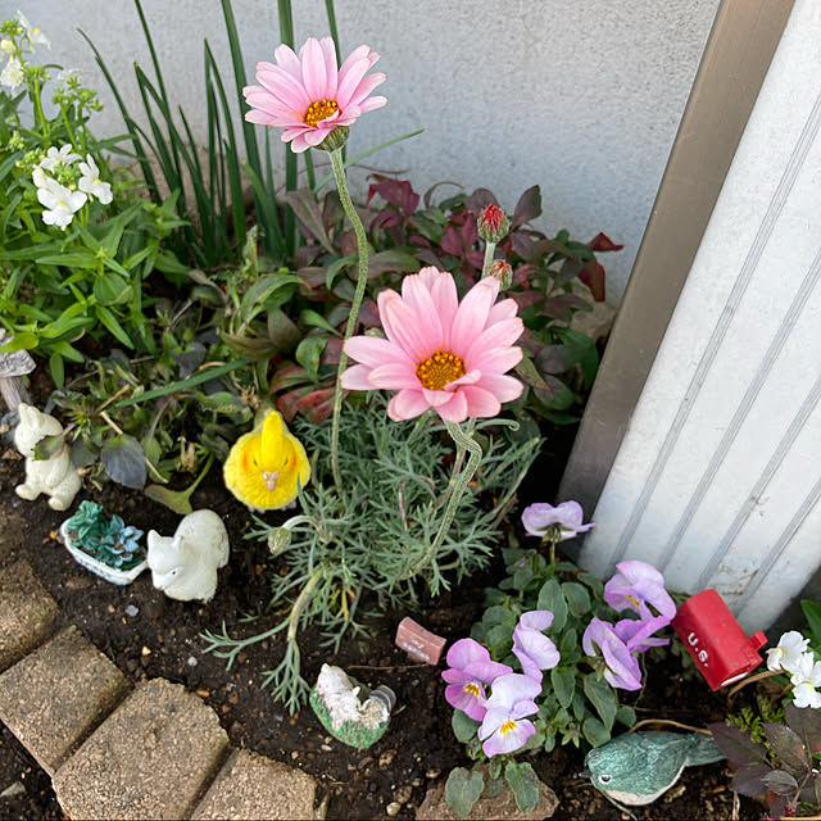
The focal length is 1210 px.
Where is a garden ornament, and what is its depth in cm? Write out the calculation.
Pixel: (647, 763)
Endpoints: (581, 774), (716, 745)
Apparent size = √((716 - 581)² + (774 - 745)²) = 138 px
Physical size ≈ 6.5 cm
Depth = focal length × physical size / apparent size = 1210 × 6.5 / 138 = 57.0 cm
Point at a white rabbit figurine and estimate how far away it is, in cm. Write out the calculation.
Pixel: (49, 468)
Endpoints: (25, 403), (62, 509)
Apparent size = √((62 - 25)² + (509 - 403)²) = 112 px
Physical size ≈ 5.9 cm
Depth = focal length × physical size / apparent size = 1210 × 5.9 / 112 = 63.7 cm
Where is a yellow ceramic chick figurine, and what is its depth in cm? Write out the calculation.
Pixel: (267, 466)
Endpoints: (252, 507), (281, 417)
Apparent size = √((281 - 252)² + (507 - 417)²) = 95 px
Physical size ≈ 4.7 cm
Depth = focal length × physical size / apparent size = 1210 × 4.7 / 95 = 59.9 cm
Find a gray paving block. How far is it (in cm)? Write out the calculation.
Pixel: (145, 758)
Endpoints: (62, 807), (216, 715)
Apparent size = √((216 - 62)² + (807 - 715)²) = 179 px
Physical size ≈ 8.7 cm
Depth = focal length × physical size / apparent size = 1210 × 8.7 / 179 = 58.8 cm
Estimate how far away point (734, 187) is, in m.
0.484
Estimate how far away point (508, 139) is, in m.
0.708
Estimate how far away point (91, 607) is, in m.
0.630
